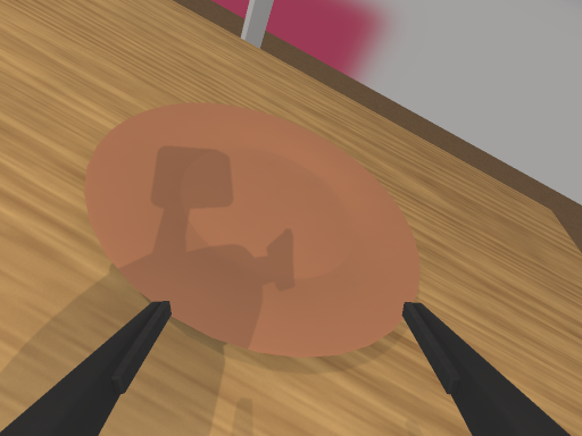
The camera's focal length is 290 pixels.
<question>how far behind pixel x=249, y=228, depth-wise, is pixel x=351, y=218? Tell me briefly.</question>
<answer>Taking pixel x=249, y=228 as the reference, pixel x=351, y=218 is farther away by 5.7 cm.</answer>
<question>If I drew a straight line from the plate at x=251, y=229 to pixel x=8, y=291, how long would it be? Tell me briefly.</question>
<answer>The distance from the plate at x=251, y=229 to pixel x=8, y=291 is 13.1 cm.</answer>
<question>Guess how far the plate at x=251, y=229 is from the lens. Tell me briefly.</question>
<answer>The depth of the plate at x=251, y=229 is 21.1 cm.</answer>
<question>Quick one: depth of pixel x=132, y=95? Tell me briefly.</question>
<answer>Pixel x=132, y=95 appears at a camera distance of 27.8 cm.</answer>
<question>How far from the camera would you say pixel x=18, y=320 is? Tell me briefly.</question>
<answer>Pixel x=18, y=320 lies at roughly 12.7 cm from the camera.</answer>
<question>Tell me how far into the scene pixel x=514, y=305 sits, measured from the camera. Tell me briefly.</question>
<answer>Pixel x=514, y=305 sits 27.9 cm from the camera.</answer>
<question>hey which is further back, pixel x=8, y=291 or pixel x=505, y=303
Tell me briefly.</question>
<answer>Between pixel x=505, y=303 and pixel x=8, y=291, the one that lies farther from the camera is pixel x=505, y=303.</answer>
